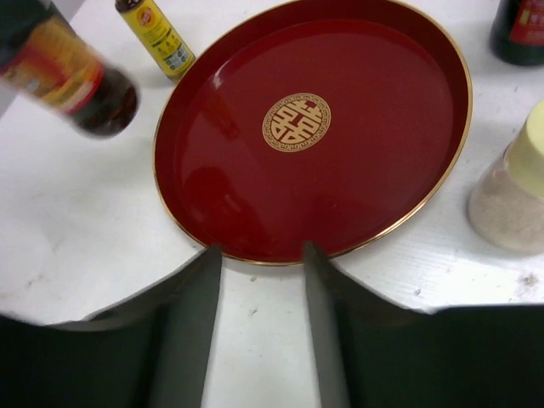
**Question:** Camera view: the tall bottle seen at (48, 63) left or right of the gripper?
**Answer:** Pretty sure it's left.

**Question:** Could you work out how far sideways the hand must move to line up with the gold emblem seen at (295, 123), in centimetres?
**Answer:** Maybe 2.8 centimetres right.

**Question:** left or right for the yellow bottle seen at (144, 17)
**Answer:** Left, I think.

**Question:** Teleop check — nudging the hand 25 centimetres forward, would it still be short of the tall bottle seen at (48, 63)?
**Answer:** no

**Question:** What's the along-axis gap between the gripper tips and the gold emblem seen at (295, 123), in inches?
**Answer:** Around 7.7 inches forward.

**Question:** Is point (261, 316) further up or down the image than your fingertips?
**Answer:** In the image, point (261, 316) appears further down.

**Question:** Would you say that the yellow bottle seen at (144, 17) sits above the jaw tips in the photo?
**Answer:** Yes.

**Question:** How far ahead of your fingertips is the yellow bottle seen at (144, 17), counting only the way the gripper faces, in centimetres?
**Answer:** Still 29.1 centimetres.

